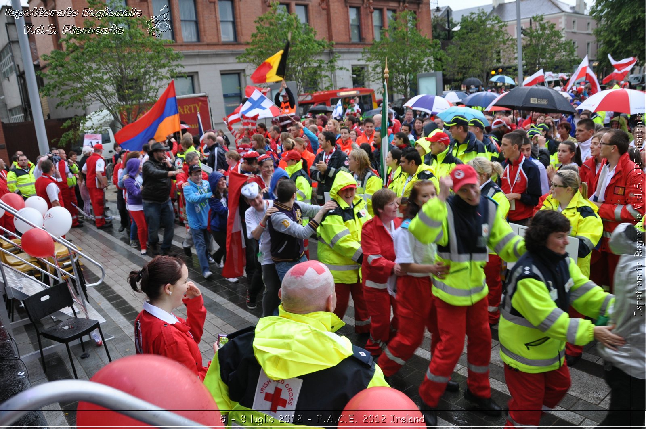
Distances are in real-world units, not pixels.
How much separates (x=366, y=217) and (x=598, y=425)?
287 cm

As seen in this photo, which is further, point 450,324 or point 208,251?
point 208,251

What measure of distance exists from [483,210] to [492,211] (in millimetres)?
96

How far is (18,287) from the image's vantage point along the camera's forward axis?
6137mm

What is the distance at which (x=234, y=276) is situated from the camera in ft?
22.6

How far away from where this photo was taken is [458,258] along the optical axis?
11.8 feet

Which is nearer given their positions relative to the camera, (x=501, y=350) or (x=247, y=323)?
(x=501, y=350)

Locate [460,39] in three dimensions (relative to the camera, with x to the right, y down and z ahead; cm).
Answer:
(1210, -1543, 3991)

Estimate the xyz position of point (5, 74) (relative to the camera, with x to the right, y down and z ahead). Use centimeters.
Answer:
(-1862, -821, 2658)

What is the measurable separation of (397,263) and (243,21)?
96.2 feet

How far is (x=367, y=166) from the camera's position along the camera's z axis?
6.91 m

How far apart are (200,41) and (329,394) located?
29.7 metres

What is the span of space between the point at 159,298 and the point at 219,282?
4.92 m

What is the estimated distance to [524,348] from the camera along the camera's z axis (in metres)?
3.13

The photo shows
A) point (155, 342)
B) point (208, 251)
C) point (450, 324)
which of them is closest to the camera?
point (155, 342)

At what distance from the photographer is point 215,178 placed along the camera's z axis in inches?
299

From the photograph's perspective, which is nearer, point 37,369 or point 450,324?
point 450,324

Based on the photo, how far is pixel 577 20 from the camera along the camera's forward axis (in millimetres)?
60938

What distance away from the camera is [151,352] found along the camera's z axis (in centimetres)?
292

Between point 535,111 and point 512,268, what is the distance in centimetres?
770

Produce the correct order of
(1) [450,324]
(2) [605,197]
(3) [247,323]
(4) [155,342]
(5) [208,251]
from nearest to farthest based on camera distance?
(4) [155,342], (1) [450,324], (2) [605,197], (3) [247,323], (5) [208,251]

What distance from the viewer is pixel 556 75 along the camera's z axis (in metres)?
31.3

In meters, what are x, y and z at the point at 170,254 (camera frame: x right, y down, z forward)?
(-3.27, 0.85, 9.70)
